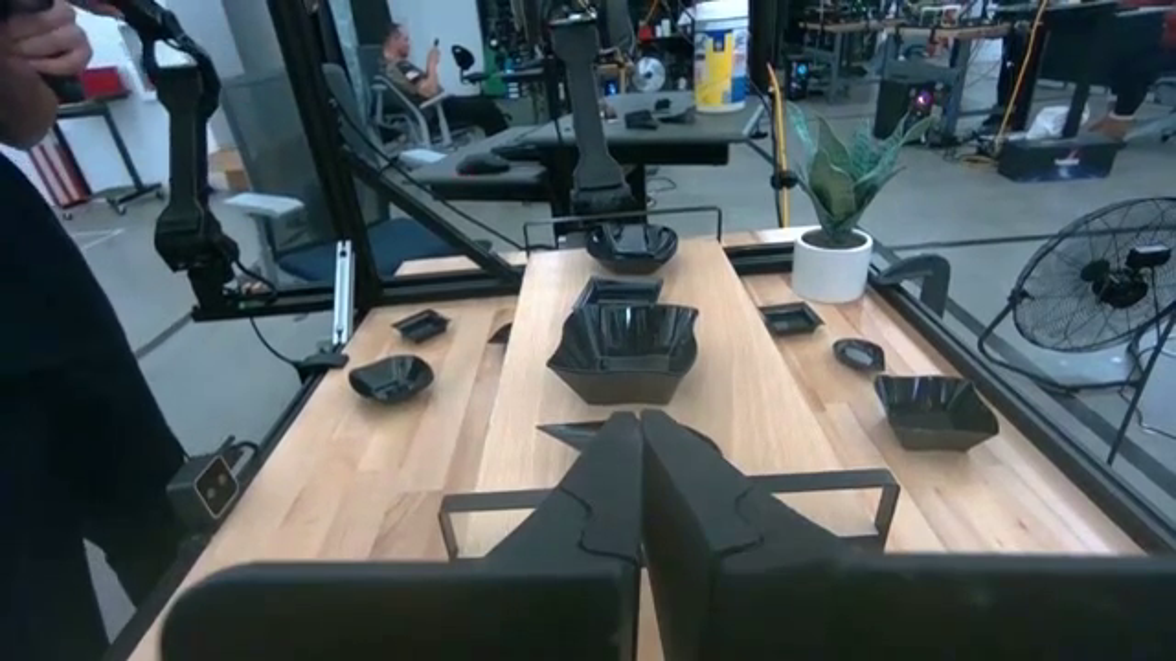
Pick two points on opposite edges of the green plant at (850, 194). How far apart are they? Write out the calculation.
Physical size ≈ 15.0 cm
Endpoints: (845, 246), (858, 126)
Size in the image = √((858 − 845)² + (246 − 126)²) = 121 px
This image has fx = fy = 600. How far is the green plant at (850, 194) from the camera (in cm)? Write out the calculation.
Distance = focal length × physical size / size in the image = 600 × 15.0 / 121 = 74.4 cm
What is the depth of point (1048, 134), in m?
3.631
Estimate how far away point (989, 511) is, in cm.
46.1
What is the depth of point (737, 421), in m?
0.353
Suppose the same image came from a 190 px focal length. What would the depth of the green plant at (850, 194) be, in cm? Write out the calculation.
Distance = focal length × physical size / size in the image = 190 × 15.0 / 121 = 23.6 cm
